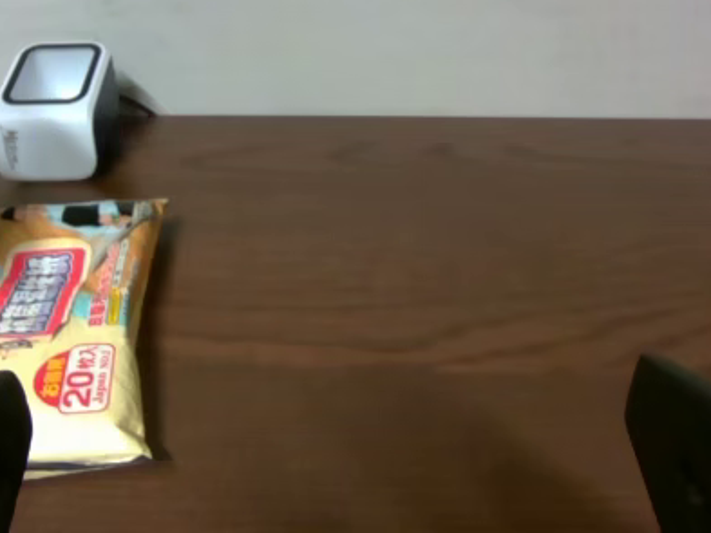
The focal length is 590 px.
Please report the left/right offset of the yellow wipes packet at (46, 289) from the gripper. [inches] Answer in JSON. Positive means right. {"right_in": -5.8}
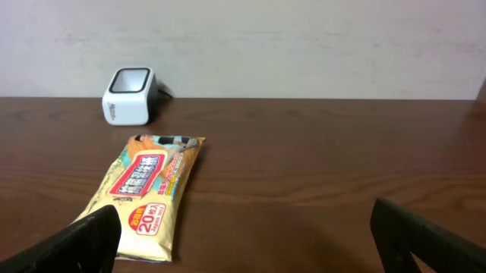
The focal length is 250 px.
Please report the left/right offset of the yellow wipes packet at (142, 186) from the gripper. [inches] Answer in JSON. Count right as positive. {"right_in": -4.6}
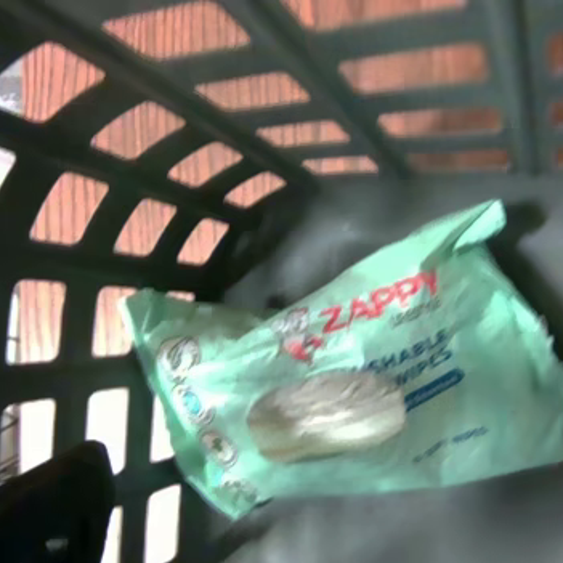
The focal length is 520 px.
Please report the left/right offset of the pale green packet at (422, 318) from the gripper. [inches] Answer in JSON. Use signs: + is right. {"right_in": 0.7}
